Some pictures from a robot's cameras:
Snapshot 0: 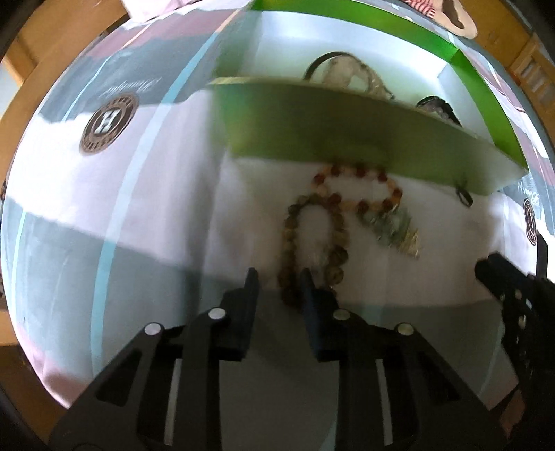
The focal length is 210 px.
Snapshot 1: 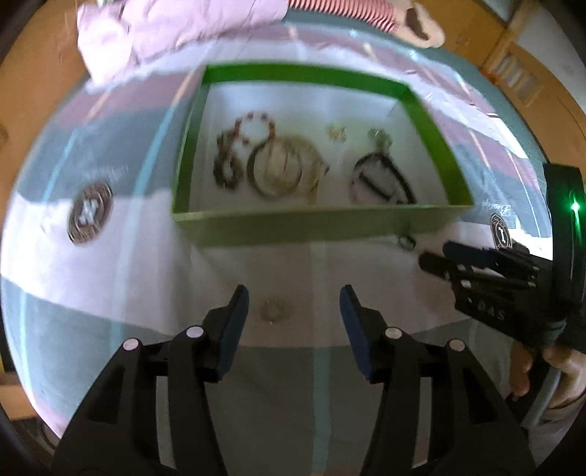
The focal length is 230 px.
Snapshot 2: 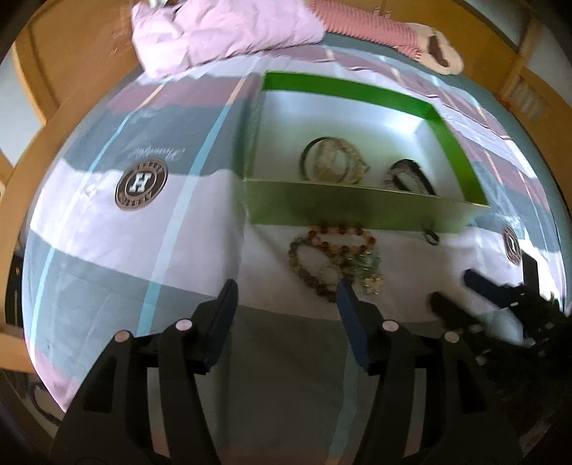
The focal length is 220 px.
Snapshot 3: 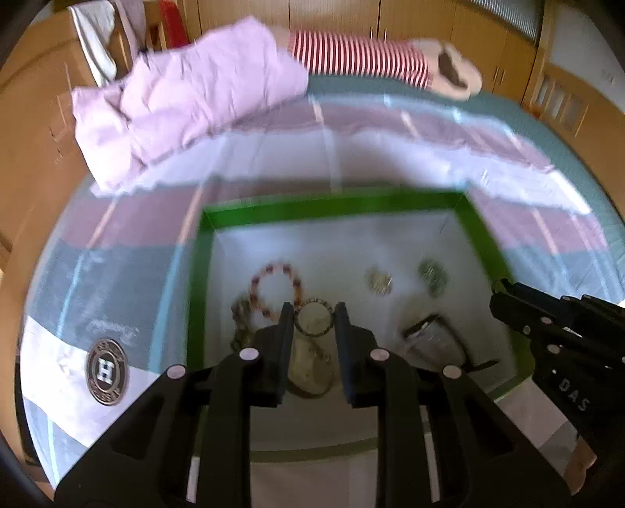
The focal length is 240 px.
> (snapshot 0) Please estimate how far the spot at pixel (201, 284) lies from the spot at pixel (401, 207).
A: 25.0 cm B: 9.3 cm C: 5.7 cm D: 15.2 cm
D
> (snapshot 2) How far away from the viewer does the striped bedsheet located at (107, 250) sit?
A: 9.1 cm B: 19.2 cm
B
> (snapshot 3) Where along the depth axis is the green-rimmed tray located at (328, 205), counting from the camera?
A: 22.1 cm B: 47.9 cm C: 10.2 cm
A
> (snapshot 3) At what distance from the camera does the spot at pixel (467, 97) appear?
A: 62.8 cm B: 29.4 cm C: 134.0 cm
A
